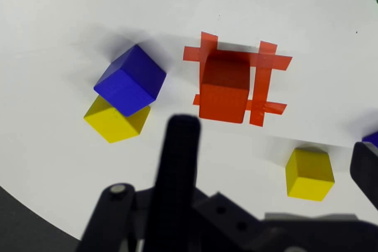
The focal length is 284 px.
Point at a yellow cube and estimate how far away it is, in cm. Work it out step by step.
Location: (309, 173)
Edge pixels: (309, 148), (309, 200)
Apparent size = 200 - 148 = 52 px
Actual size: about 7.1 cm
Distance from the camera = focal length * actual size / apparent size = 284 * 7.1 / 52 = 38.8 cm
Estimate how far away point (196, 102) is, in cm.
36.8
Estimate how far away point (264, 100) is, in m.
0.352
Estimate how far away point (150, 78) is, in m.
0.312
